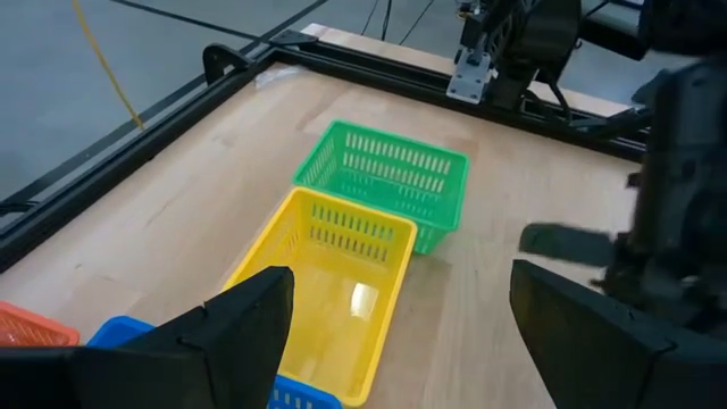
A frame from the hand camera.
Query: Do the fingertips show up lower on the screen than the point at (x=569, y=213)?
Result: yes
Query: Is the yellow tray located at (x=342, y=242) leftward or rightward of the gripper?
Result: left
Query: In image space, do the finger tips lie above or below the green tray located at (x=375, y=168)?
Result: below
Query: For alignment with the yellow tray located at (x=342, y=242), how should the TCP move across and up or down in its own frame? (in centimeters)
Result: left by 3.3 centimeters and down by 9.1 centimeters
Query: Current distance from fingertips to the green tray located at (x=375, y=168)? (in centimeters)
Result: about 31.5 centimeters
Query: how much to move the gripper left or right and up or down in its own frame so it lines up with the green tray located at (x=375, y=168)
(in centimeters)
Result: left by 0.1 centimeters and down by 4.5 centimeters
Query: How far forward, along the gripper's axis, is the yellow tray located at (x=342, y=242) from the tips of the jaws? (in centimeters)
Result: about 21.3 centimeters
